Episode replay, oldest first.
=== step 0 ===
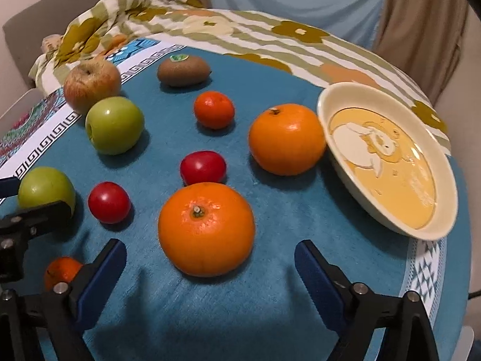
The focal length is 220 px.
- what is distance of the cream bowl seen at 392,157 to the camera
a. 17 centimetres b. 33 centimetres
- a. 17 centimetres
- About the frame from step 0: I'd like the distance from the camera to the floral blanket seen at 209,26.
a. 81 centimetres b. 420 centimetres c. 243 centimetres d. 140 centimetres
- a. 81 centimetres
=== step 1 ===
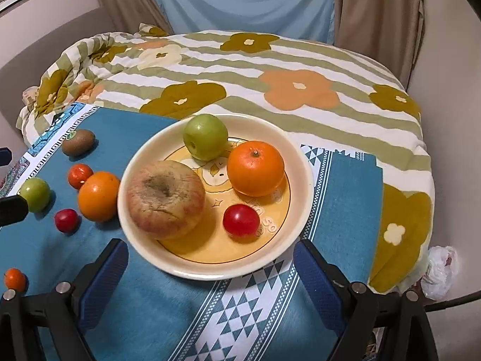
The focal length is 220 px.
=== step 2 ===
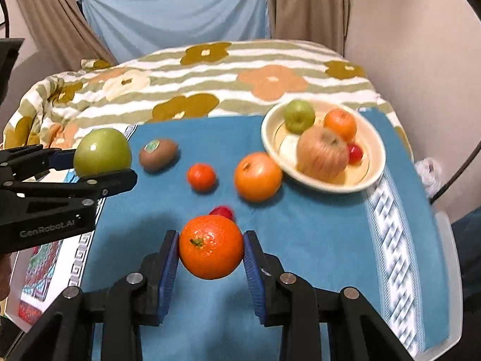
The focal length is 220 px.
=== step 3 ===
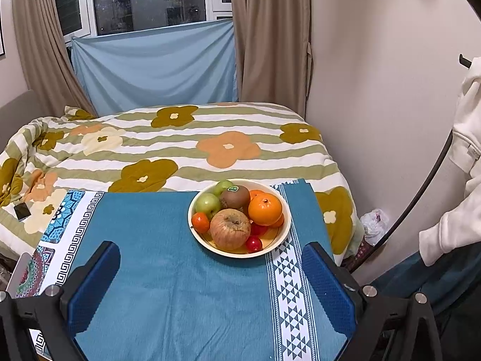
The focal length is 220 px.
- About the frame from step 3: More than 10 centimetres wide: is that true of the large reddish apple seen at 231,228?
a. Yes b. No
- b. No
